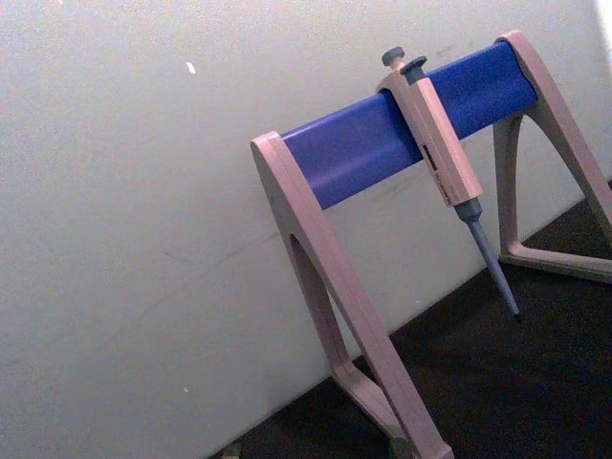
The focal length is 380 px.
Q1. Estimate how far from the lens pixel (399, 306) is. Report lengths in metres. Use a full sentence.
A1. From the lens, pixel (399, 306) is about 0.476 m away.

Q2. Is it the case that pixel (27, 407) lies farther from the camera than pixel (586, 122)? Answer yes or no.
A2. No.

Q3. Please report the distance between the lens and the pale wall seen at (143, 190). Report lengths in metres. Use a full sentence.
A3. Along the camera's viewing axis, the pale wall seen at (143, 190) is 0.373 m out.

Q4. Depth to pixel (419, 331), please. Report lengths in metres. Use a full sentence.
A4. The distance between the camera and pixel (419, 331) comes out to 0.454 m.

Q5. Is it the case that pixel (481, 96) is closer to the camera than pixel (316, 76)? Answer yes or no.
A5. Yes.

